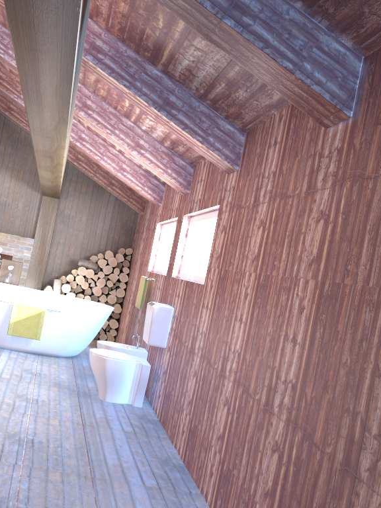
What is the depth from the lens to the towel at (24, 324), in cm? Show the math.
Edge pixels: (9, 318), (43, 325)
Physical size across the view ≈ 36.7 cm
Size in the image = √((43 − 9)² + (325 − 318)²) = 35 px
Focal length ≈ 590 px
Depth = focal length × physical size ÷ size in the image = 590 × 36.7 ÷ 35 = 618.7 cm
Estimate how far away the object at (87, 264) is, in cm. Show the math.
Edge pixels: (78, 261), (99, 268)
Physical size across the view ≈ 33.1 cm
Size in the image = √((99 − 78)² + (268 − 261)²) = 22 px
Depth = focal length × physical size ÷ size in the image = 590 × 33.1 ÷ 22 = 887.7 cm
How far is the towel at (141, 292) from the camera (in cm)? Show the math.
Edge pixels: (145, 276), (138, 308)
Physical size across the view ≈ 37.2 cm
Size in the image = √((145 − 138)² + (308 − 276)²) = 33 px
Depth = focal length × physical size ÷ size in the image = 590 × 37.2 ÷ 33 = 665.1 cm
